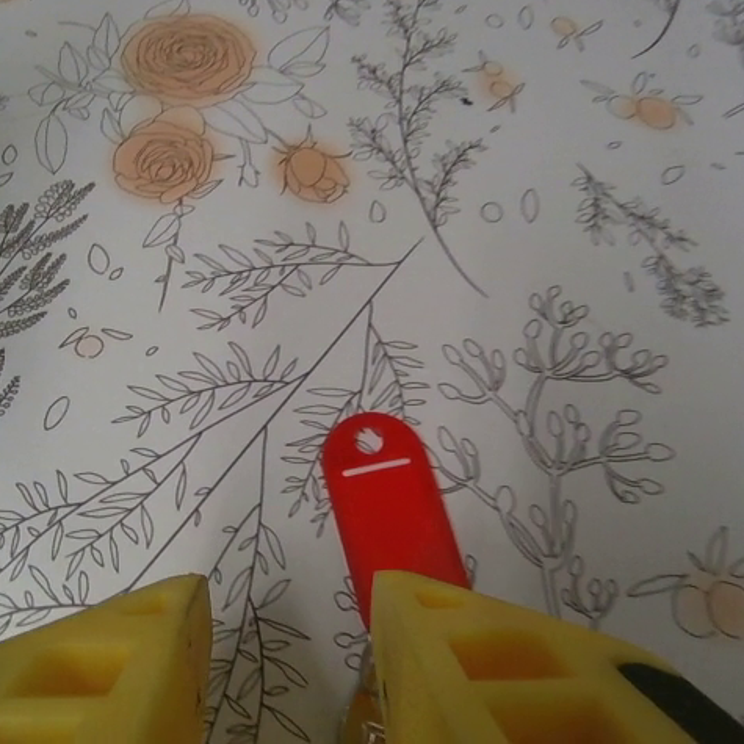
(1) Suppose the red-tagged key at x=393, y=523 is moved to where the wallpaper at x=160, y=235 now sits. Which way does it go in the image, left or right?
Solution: left
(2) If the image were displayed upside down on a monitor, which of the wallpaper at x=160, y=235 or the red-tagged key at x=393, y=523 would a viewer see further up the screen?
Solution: the red-tagged key
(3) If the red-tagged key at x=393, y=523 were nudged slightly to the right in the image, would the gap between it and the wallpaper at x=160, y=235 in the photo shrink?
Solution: no
